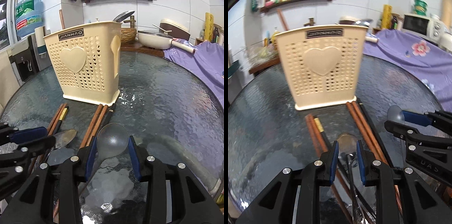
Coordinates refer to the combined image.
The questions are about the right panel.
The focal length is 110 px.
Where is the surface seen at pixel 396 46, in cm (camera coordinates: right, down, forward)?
(45.6, -55.8, 67.6)

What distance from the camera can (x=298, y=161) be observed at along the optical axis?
0.456ft

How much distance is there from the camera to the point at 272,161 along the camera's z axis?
0.133m

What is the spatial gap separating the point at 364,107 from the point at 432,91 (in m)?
0.594

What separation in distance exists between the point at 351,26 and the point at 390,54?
704mm

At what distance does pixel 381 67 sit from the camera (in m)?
0.398

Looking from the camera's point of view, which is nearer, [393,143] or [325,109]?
[393,143]

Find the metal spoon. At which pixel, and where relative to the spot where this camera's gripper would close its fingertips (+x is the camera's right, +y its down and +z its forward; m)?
(347, 140), offset (0.001, 0.006, 0.037)

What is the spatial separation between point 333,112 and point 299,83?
3.40 inches

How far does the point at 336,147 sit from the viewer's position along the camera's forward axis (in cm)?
10.5

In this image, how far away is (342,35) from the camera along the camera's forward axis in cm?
12.3

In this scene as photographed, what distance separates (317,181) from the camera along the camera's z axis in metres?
0.062

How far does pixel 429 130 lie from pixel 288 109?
1.052ft

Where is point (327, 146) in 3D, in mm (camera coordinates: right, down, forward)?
(-20, 51, 152)

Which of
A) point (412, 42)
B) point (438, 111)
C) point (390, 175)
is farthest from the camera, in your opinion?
point (412, 42)

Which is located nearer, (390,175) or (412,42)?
(390,175)

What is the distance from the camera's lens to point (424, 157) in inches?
2.23

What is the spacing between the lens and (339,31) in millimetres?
117
